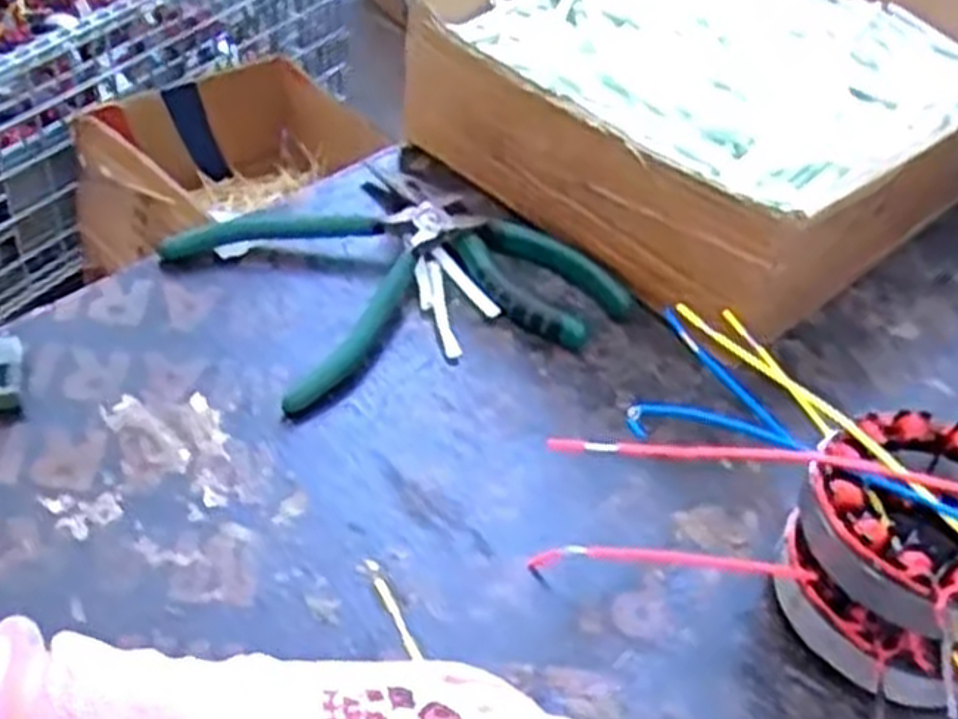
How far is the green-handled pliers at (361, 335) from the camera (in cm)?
54.2
